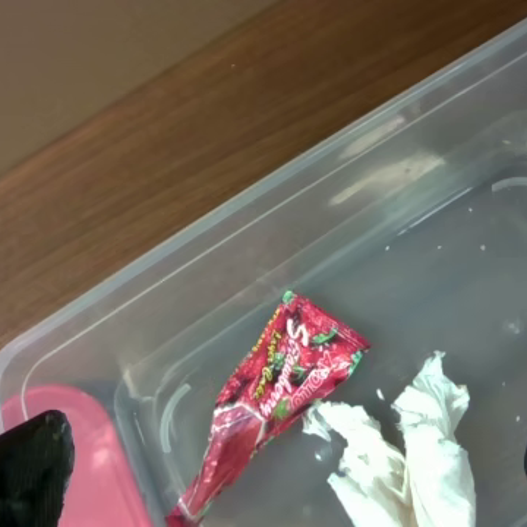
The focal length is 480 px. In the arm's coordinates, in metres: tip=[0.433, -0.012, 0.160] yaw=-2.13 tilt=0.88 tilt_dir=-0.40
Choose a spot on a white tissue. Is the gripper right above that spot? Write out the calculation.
White tissue: pixel (398, 491)
Going straight down, the gripper lands at: (355, 463)
Gap right in the picture ≈ 0.019 m
Gap up in the picture ≈ -0.012 m
Picture right, in the arm's axes = (cos(yaw), sin(yaw)) = (cos(-2.13), sin(-2.13)) = (-0.531, -0.848)
Picture up, in the arm's axes = (-sin(yaw), cos(yaw)) = (0.848, -0.531)
Move = gap right · picture right + gap up · picture up = 0.019 · (-0.531, -0.848) + (-0.012) · (0.848, -0.531) = (-0.020, -0.010) m
Target = tip + move = (0.433, -0.012) + (-0.020, -0.010) = (0.413, -0.022) m
Length of the move = √((-0.020)² + (-0.010)²) = 0.022 m
Lined up (within 0.02 m)? 0.022 ≥ 0.02, so no
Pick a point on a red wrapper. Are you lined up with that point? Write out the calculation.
Red wrapper: pixel (305, 356)
Going straight down, the gripper lands at: (355, 463)
Gap right in the picture ≈ -0.025 m
Gap up in the picture ≈ 0.053 m
Picture right, in the arm's axes = (cos(yaw), sin(yaw)) = (cos(-2.13), sin(-2.13)) = (-0.531, -0.848)
Picture up, in the arm's axes = (-sin(yaw), cos(yaw)) = (0.848, -0.531)
Move = gap right · picture right + gap up · picture up = -0.025 · (-0.531, -0.848) + 0.053 · (0.848, -0.531) = (0.058, -0.007) m
Target = tip + move = (0.433, -0.012) + (0.058, -0.007) = (0.491, -0.019) m
Length of the move = √(0.058² + (-0.007)²) = 0.058 m
Lined up (within 0.02 m)? 0.058 ≥ 0.02, so no
